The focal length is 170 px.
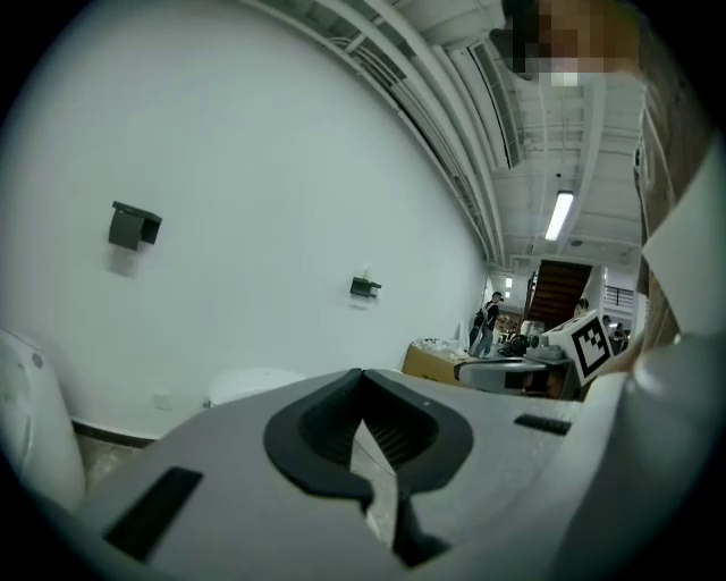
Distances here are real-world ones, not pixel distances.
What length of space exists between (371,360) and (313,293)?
73.9 cm

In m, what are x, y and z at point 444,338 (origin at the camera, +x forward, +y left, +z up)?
(2.326, -1.211, -0.754)

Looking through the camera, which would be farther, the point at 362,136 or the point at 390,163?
the point at 390,163

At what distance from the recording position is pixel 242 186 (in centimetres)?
57.4

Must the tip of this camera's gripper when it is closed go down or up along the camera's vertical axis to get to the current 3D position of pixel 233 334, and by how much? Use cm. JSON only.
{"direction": "down", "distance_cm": 15.1}

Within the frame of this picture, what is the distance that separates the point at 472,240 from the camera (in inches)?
109.69

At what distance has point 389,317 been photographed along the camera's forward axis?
1.34m

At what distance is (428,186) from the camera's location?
1.53 metres

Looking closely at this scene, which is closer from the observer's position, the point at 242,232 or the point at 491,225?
the point at 242,232

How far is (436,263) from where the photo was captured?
1.80 metres

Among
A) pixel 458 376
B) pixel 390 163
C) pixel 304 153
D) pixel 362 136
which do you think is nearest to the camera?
pixel 458 376

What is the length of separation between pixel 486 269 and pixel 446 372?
13.075 ft

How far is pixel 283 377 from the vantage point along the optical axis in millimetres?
556

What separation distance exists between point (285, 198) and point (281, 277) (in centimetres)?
37.4

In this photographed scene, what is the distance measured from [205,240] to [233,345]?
460 millimetres

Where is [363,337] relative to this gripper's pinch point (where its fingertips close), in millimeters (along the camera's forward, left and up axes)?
(1066, -5, -299)

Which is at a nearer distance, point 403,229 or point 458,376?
point 458,376

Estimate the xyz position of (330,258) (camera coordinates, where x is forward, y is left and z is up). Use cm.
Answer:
(92.1, 16.9, 16.1)

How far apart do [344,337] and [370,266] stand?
0.49 meters

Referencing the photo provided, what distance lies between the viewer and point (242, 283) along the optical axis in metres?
0.64

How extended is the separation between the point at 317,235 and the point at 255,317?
0.50 meters

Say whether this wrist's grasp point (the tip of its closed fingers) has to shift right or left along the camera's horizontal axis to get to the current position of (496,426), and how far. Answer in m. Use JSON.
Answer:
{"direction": "right", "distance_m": 0.042}

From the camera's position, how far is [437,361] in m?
1.37

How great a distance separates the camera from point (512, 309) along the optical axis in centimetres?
385.8

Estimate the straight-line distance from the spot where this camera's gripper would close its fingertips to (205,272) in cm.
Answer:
76.6

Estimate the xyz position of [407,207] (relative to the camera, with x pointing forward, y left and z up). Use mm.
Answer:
(1326, -384, 671)

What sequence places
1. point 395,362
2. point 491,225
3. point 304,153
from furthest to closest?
point 491,225 > point 395,362 > point 304,153
